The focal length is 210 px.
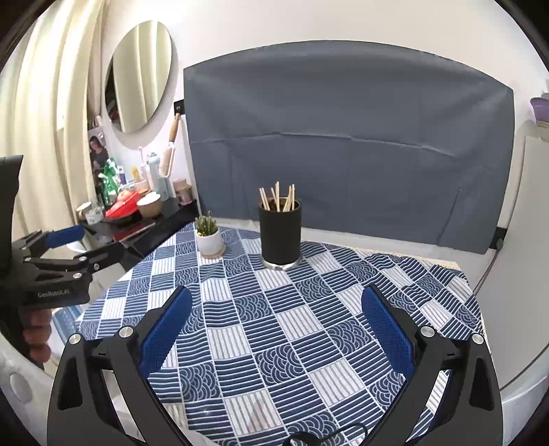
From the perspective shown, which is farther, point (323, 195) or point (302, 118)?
point (323, 195)

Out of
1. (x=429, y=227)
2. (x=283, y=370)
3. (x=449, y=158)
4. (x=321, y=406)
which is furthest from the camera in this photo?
(x=429, y=227)

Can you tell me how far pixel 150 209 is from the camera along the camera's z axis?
670mm

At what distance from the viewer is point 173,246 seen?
2.124 feet

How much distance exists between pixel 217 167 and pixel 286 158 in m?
0.261

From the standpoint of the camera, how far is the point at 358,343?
32.9cm

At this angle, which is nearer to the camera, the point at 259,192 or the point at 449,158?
the point at 449,158

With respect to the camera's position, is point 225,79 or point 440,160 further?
point 225,79

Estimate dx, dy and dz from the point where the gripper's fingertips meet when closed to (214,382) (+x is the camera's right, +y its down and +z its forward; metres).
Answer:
(-0.099, 0.218, 0.144)

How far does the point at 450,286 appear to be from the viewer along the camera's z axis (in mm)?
394

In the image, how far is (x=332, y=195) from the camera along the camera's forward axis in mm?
614

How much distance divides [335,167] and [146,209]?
2.137ft

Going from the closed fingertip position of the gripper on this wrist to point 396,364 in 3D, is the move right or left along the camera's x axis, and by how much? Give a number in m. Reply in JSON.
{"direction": "right", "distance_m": 0.051}

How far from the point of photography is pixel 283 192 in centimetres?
67.0

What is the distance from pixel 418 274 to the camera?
0.463 m

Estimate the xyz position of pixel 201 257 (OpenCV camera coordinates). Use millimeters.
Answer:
(-210, 85, 592)

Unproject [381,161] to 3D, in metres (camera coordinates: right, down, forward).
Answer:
(0.295, -0.186, 0.509)

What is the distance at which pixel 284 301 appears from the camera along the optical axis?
1.455ft

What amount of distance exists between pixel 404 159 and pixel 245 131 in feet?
1.586

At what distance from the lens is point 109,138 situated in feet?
2.814

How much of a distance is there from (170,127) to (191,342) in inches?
29.83

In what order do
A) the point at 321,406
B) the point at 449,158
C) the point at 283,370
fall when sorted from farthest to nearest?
the point at 449,158
the point at 283,370
the point at 321,406

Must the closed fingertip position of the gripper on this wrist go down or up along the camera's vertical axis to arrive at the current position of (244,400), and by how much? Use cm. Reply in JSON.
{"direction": "down", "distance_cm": 23.2}

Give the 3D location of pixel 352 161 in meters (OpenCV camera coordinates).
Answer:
(0.219, -0.188, 0.542)

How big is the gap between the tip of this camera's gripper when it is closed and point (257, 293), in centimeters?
35.7

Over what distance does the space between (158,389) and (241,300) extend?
0.882 ft

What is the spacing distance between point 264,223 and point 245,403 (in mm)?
383
